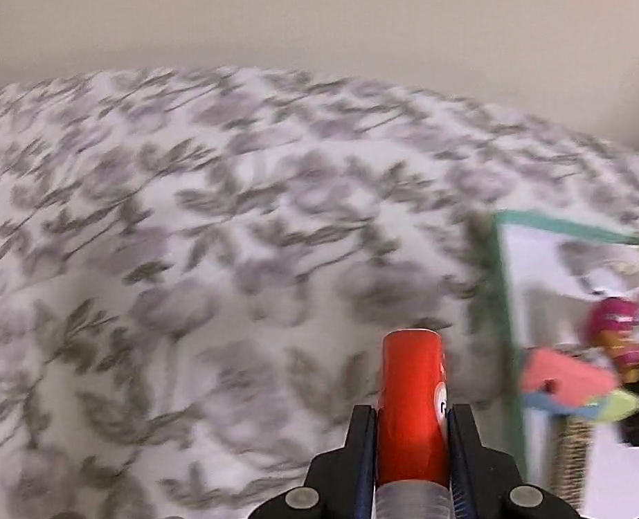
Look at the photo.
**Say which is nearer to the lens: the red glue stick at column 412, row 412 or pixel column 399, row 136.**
red glue stick at column 412, row 412

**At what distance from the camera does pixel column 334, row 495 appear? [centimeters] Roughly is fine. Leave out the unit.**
8

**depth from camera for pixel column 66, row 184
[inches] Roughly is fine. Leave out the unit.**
15

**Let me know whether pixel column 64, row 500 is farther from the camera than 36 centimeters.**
nope

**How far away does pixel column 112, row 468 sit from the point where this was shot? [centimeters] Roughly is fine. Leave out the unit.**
23

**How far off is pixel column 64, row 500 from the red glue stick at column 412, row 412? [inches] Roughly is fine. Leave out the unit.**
10

